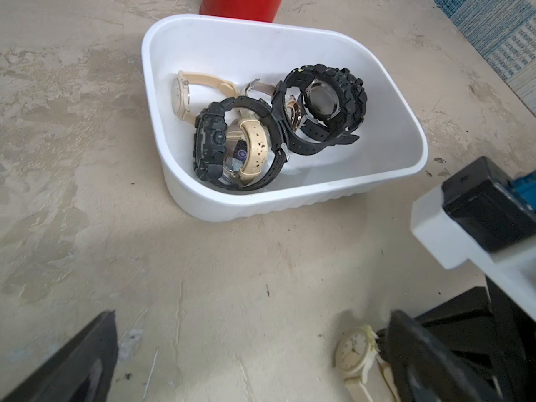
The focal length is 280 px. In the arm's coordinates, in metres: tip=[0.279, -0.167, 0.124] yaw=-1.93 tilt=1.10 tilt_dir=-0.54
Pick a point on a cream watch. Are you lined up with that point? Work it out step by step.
Cream watch: at (357, 349)
Going straight down, the gripper lands at: (199, 343)
Offset right in the image ≈ 0.106 m
Offset up in the image ≈ -0.003 m
Image right, in the arm's axes = (cos(yaw), sin(yaw)) = (cos(-1.93), sin(-1.93)) = (-0.352, -0.936)
Image up, in the arm's axes = (-sin(yaw), cos(yaw)) = (0.936, -0.352)
Move = offset right × image right + offset up × image up = 0.106 × (-0.352, -0.936) + (-0.003) × (0.936, -0.352) = (-0.040, -0.098) m
Goal = tip + move = (0.279, -0.167) + (-0.040, -0.098) = (0.239, -0.265) m
Length of the move = √((-0.040)² + (-0.098)²) = 0.106 m
Lined up (within 0.02 m)? 0.106 ≥ 0.02, so no
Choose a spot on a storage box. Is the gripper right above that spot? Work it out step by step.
Storage box: at (240, 50)
Going straight down, the gripper lands at: (199, 343)
Offset right in the image ≈ 0.007 m
Offset up in the image ≈ 0.224 m
Image right, in the arm's axes = (cos(yaw), sin(yaw)) = (cos(-1.93), sin(-1.93)) = (-0.352, -0.936)
Image up, in the arm's axes = (-sin(yaw), cos(yaw)) = (0.936, -0.352)
Move = offset right × image right + offset up × image up = 0.007 × (-0.352, -0.936) + 0.224 × (0.936, -0.352) = (0.207, -0.085) m
Goal = tip + move = (0.279, -0.167) + (0.207, -0.085) = (0.486, -0.252) m
Length of the move = √(0.207² + (-0.085)²) = 0.224 m
Lined up (within 0.02 m)? 0.224 ≥ 0.02, so no
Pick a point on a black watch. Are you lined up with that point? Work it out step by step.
Black watch: at (332, 90)
Going straight down, the gripper lands at: (199, 343)
Offset right in the image ≈ 0.096 m
Offset up in the image ≈ 0.193 m
Image right, in the arm's axes = (cos(yaw), sin(yaw)) = (cos(-1.93), sin(-1.93)) = (-0.352, -0.936)
Image up, in the arm's axes = (-sin(yaw), cos(yaw)) = (0.936, -0.352)
Move = offset right × image right + offset up × image up = 0.096 × (-0.352, -0.936) + 0.193 × (0.936, -0.352) = (0.147, -0.158) m
Goal = tip + move = (0.279, -0.167) + (0.147, -0.158) = (0.426, -0.325) m
Length of the move = √(0.147² + (-0.158)²) = 0.216 m
Lined up (within 0.02 m)? 0.216 ≥ 0.02, so no
